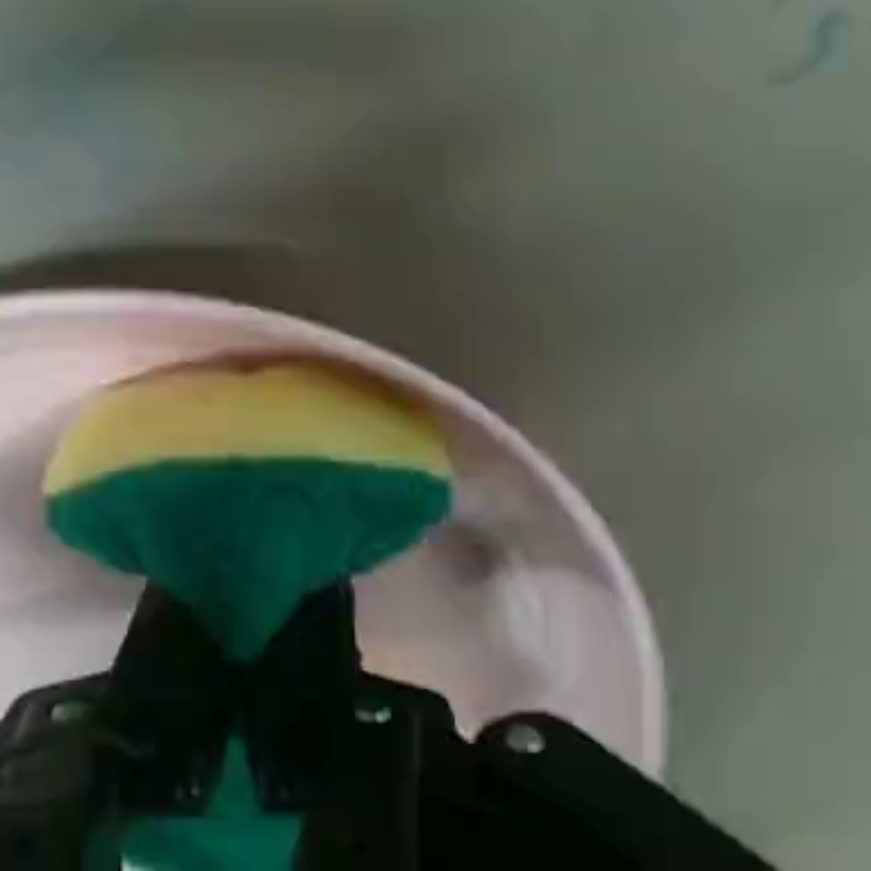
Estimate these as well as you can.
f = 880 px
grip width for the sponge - 53 millimeters
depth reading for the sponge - 132 millimeters
